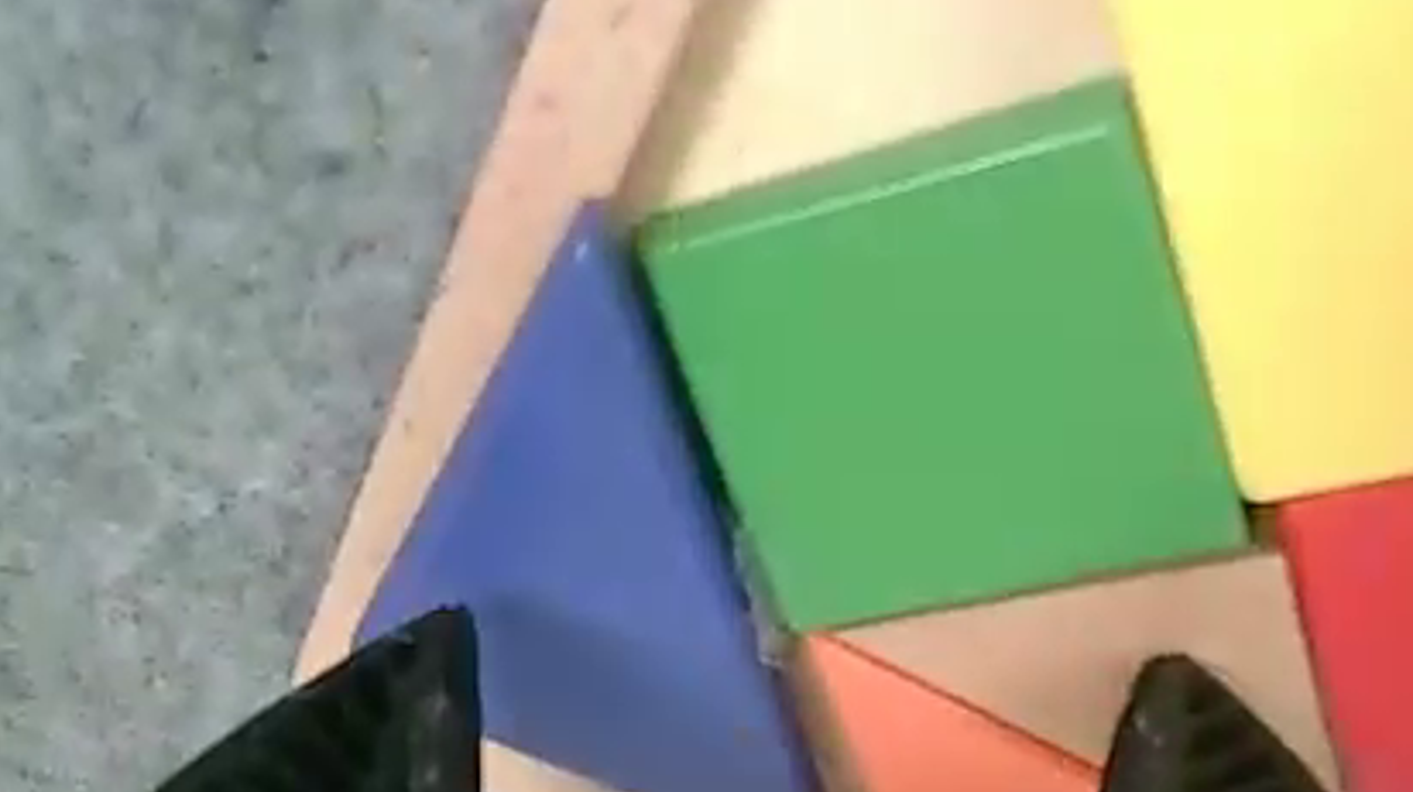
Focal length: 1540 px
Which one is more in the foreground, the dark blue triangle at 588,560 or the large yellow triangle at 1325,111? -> The large yellow triangle
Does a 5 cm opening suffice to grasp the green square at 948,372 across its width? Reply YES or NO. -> YES
